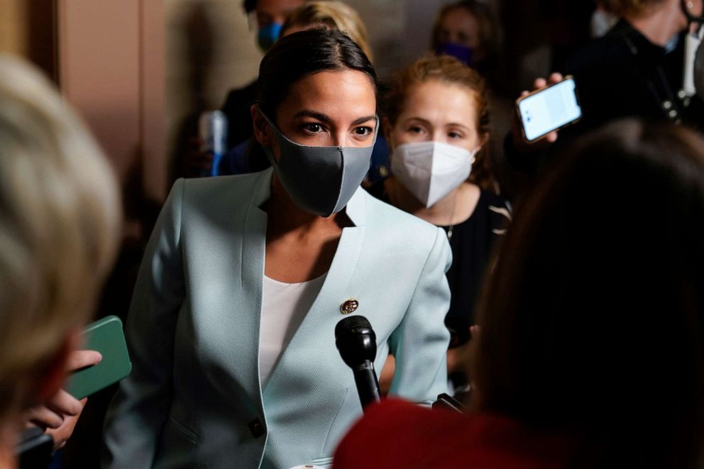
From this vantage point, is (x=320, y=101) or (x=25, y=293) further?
(x=320, y=101)

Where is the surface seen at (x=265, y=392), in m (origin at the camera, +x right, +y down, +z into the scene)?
(-0.17, 0.31, 1.71)

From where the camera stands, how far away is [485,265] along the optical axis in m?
2.35

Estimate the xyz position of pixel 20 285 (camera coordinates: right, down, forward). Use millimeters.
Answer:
(-253, 39, 656)

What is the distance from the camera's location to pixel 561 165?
881mm

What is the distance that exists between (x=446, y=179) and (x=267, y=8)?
105 cm

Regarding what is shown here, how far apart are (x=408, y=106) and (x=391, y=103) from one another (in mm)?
84

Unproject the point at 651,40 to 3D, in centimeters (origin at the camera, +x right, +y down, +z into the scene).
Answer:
(110, -71, 315)

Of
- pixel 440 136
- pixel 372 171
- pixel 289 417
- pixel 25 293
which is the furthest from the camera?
pixel 372 171

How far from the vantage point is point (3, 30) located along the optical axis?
217 centimetres

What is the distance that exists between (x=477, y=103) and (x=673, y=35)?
1.12 meters

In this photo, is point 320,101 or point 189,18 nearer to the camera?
point 320,101

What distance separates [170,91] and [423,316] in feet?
4.56

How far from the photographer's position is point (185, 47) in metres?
2.88

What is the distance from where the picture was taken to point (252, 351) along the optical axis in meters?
1.71

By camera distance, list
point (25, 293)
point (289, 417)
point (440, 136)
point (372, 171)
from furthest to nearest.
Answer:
point (372, 171)
point (440, 136)
point (289, 417)
point (25, 293)

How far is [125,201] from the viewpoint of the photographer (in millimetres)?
2543

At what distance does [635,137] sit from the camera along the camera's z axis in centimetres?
85

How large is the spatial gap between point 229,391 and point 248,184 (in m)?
0.46

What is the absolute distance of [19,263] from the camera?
0.65 meters

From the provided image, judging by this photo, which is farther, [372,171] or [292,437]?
[372,171]

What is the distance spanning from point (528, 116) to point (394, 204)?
1.70ft

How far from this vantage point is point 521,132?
8.66ft
